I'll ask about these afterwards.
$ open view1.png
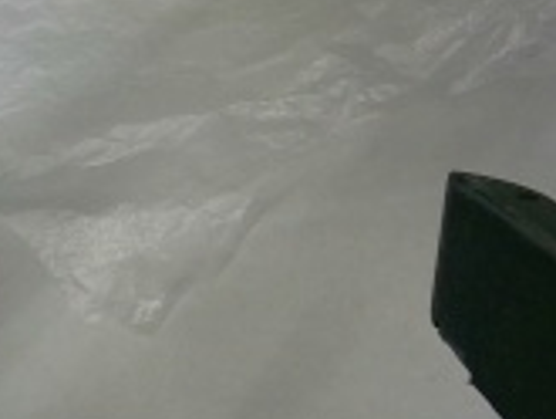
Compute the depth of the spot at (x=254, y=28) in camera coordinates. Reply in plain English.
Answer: The spot at (x=254, y=28) sits about 26.1 centimetres away.
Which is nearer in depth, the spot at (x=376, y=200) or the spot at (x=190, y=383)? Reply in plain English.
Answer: Should be the spot at (x=190, y=383).
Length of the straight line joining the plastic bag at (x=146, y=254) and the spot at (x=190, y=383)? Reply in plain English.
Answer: Best guess: 3.9 centimetres.
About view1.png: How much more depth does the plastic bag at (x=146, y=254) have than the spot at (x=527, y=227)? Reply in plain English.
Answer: About 11.9 centimetres further away.
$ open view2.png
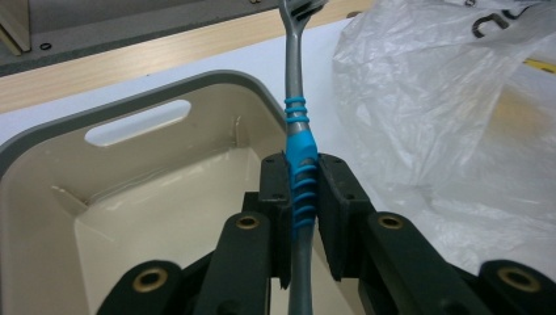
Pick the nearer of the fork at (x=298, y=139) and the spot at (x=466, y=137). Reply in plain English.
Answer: It looks like the fork at (x=298, y=139) is nearer.
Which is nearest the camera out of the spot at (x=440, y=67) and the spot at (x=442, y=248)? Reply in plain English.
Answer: That's the spot at (x=440, y=67).
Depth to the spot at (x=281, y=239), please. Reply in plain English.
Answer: It's roughly 7.3 centimetres from the lens.
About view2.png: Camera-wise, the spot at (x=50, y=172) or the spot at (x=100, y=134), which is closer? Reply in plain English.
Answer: Looks like the spot at (x=50, y=172).
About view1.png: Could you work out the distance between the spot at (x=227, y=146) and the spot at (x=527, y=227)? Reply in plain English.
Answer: 15.2 centimetres or so.
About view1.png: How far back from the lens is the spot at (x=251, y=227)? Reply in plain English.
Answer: The depth is 21.7 centimetres.
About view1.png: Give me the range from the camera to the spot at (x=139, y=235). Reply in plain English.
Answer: Approximately 21.1 centimetres.
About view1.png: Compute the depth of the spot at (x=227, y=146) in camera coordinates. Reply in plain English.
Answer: Roughly 23.1 centimetres.
